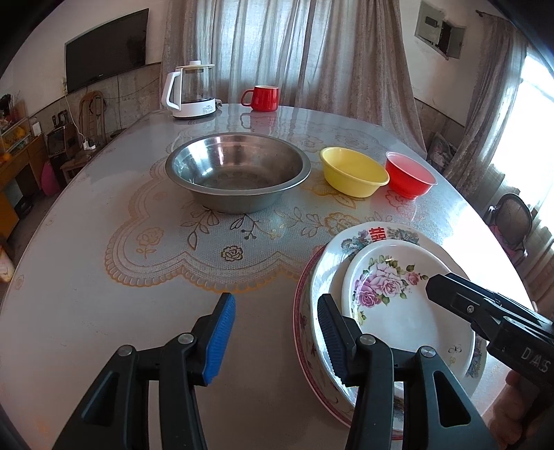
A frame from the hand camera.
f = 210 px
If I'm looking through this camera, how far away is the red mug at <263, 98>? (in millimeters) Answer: about 560 millimeters
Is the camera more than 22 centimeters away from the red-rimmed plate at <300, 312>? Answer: nope
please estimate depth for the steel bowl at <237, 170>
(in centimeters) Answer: about 28.6 centimeters
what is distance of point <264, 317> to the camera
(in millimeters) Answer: about 164 millimeters
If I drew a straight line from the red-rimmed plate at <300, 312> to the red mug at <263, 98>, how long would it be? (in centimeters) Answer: about 65.6 centimeters
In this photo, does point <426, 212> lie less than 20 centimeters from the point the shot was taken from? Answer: nope
